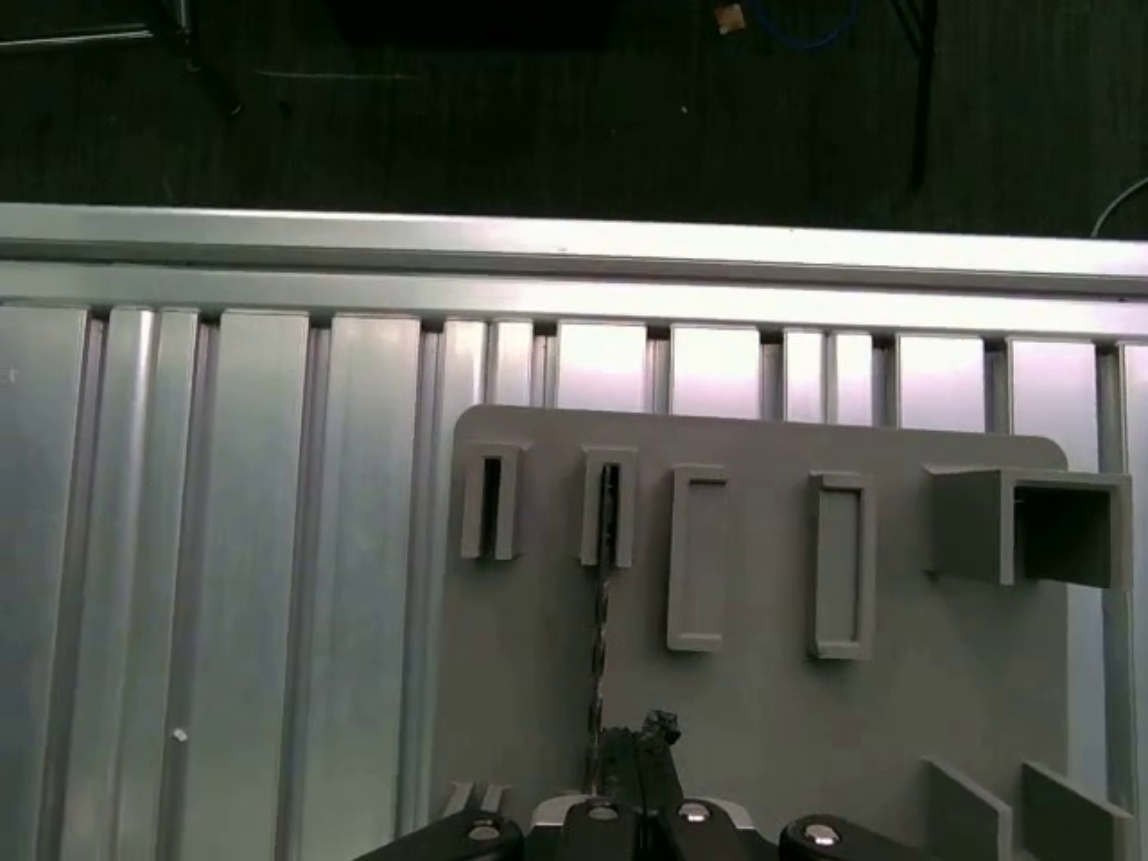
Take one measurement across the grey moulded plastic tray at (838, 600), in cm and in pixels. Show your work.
Actual span ≈ 20.7 cm
Opposite edges: (443, 617), (1066, 652)
Apparent span = sqrt((1066 - 443)^2 + (652 - 617)^2) = 624 px
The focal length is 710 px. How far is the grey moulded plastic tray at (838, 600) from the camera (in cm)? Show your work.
Depth = focal length * actual span / apparent span = 710 * 20.7 / 624 = 23.6 cm
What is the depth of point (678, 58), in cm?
106.8
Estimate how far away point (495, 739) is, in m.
0.23
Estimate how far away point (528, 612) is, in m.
0.23
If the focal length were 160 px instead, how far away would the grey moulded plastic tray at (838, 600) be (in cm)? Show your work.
Depth = focal length * actual span / apparent span = 160 * 20.7 / 624 = 5.3 cm
